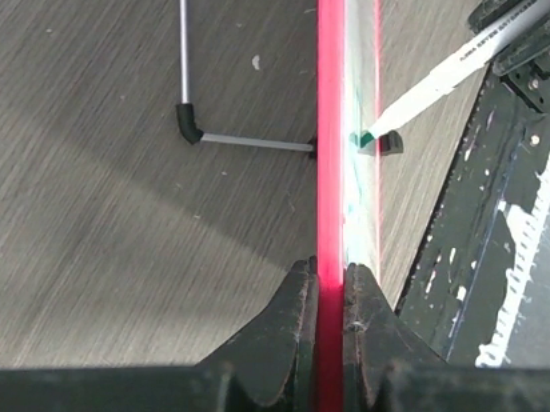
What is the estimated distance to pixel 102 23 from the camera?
35.7 cm

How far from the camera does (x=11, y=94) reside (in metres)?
0.331

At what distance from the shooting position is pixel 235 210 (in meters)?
0.388

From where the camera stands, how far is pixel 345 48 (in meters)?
0.129

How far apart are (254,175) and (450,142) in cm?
19.5

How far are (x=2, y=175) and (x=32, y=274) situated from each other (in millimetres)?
56

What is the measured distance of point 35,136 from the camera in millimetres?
335

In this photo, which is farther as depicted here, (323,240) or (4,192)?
(4,192)

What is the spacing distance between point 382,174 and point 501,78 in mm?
176

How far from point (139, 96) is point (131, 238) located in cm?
8.7

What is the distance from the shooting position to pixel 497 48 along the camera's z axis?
0.600 ft

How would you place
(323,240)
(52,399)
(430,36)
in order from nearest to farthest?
(52,399)
(323,240)
(430,36)

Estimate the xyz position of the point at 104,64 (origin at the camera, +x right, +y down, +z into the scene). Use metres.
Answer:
(-0.100, -0.084, 0.355)

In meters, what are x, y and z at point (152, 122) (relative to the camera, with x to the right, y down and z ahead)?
(-0.074, -0.052, 0.366)

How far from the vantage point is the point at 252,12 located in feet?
1.333

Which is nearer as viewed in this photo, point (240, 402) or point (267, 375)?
point (240, 402)

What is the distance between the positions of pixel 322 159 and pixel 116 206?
244mm

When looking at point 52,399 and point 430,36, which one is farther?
point 430,36

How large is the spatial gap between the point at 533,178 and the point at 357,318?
1.641 feet

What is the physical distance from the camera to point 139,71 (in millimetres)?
366

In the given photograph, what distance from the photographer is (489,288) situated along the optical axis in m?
0.496

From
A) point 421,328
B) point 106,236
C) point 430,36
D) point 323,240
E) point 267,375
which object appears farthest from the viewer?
point 430,36

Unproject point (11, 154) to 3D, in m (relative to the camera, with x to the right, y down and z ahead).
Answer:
(-0.141, -0.028, 0.328)
